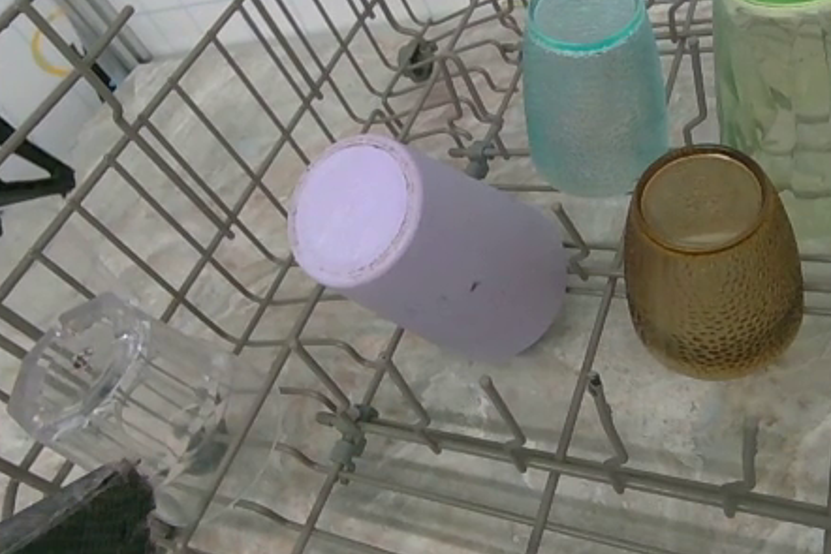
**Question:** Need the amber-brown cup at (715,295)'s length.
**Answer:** approx. 3.6 in

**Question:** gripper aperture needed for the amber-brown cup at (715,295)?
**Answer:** approx. 2.5 in

